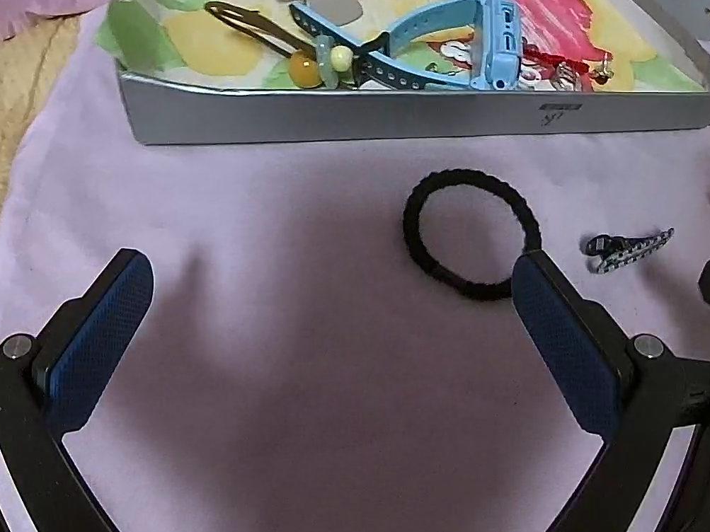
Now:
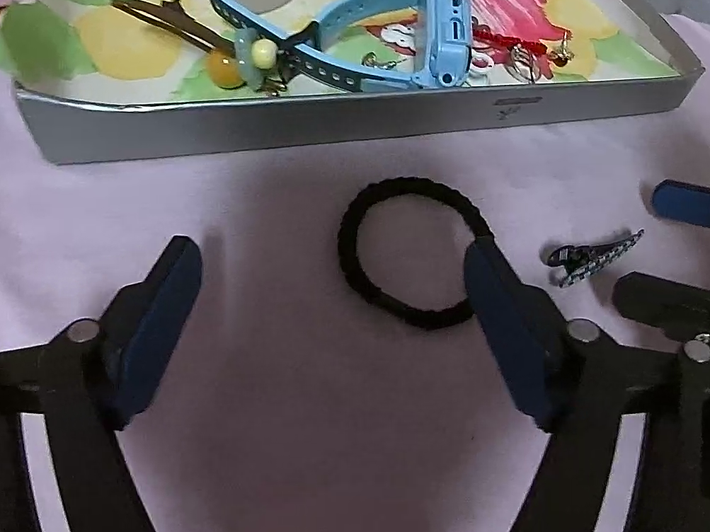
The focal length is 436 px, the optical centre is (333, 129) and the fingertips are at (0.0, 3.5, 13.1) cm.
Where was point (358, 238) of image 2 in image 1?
[420, 218]
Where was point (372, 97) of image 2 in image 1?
[436, 95]
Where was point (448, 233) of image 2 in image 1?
[499, 219]
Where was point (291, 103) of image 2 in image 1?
[368, 96]
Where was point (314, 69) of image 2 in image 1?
[384, 74]
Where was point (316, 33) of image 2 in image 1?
[386, 43]
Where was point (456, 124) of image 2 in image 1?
[507, 127]
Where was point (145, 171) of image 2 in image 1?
[230, 154]
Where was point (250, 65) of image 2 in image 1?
[329, 67]
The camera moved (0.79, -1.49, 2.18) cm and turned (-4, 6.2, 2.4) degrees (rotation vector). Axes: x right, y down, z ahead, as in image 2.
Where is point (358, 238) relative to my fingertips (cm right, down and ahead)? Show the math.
In image 1: (420, 218)
Lens distortion: small
Corrected for the turn = (420, 218) rotated by (4, -6.2, -2.4) degrees = (374, 183)
Parallax in y = 183 - 238 = -55 px
Pixels from centre = 183 - 129 = 54 px
Depth = (focal length · move down - pixels from centre · move ahead) / parallax = (436 · (-1.49) - 54 · 2.18) / (-55) = (-649.64 - 117.72) / (-55) = -767.36 / (-55) = 14.0 cm
Right of the camera = (x - centre x) · depth / focal length = (358 - 333) · 14.0 / 436 = 0.8 cm
Down from the camera = (y - centre y) · depth / focal length = (238 - 129) · 14.0 / 436 = 3.5 cm
Offset = (right, down, depth) - fingertips = (0.8, 3.5, 14.0) - (0.0, 3.5, 13.1) = (0.8, 0.0, 0.9) cm
If I closed now, would that point be between the fingertips? maybe
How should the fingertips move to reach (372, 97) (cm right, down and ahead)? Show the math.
In image 1: (436, 95)
Lens distortion: small
Corrected for the turn = (436, 95) rotated by (4, -6.2, -2.4) degrees = (386, 62)
Parallax in y = 62 - 97 = -35 px
Pixels from centre = 62 - 129 = -67 px
Depth = (focal length · move down - pixels from centre · move ahead) / parallax = (436 · (-1.49) - (-67) · 2.18) / (-35) = (-649.64 - (-146.06)) / (-35) = -503.58 / (-35) = 14.4 cm
Right of the camera = (x - centre x) · depth / focal length = (372 - 333) · 14.4 / 436 = 1.3 cm
Down from the camera = (y - centre y) · depth / focal length = (97 - 129) · 14.4 / 436 = -1.1 cm
Offset = (right, down, depth) - fingertips = (1.3, -1.1, 14.4) - (0.0, 3.5, 13.1) = (1.3, -4.6, 1.3) cm
If I closed now, would that point be between the fingertips? no
